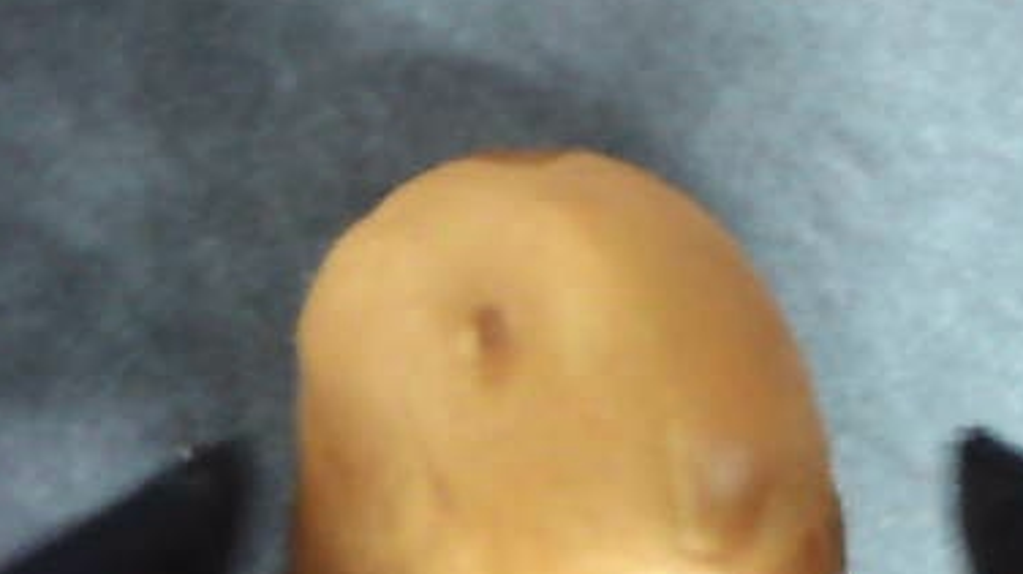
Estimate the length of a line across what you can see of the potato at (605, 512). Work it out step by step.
Real size ≈ 5.2 cm
Edge pixels: (295, 512), (839, 512)
Apparent size = 839 - 295 = 544 px
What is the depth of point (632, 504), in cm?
10.7
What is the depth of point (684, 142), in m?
0.157
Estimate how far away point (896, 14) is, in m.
0.159
